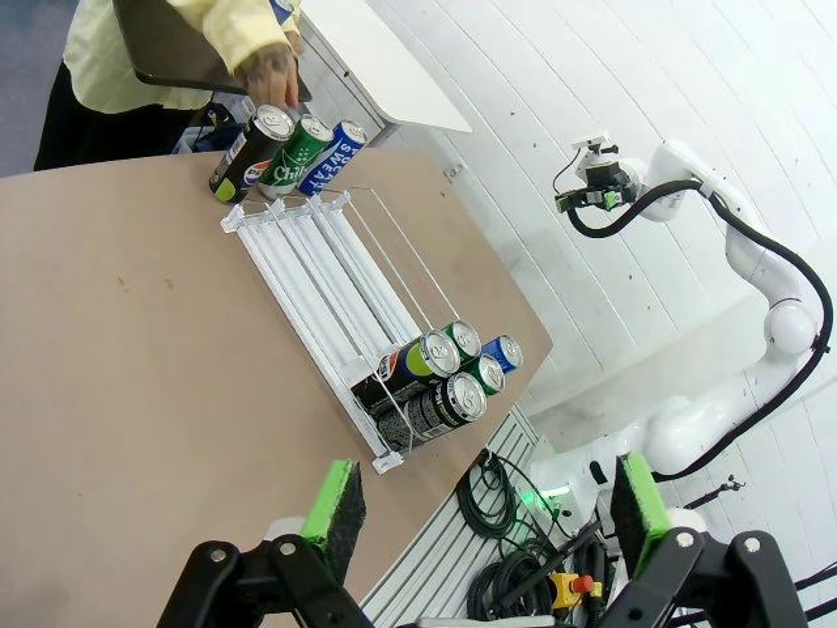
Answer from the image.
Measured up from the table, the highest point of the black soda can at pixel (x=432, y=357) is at 6 inches.
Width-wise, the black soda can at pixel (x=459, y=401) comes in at 2 inches.
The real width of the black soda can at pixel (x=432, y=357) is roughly 2 inches.
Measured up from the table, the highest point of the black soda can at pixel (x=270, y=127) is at 6 inches.
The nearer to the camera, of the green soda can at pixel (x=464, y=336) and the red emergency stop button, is the green soda can.
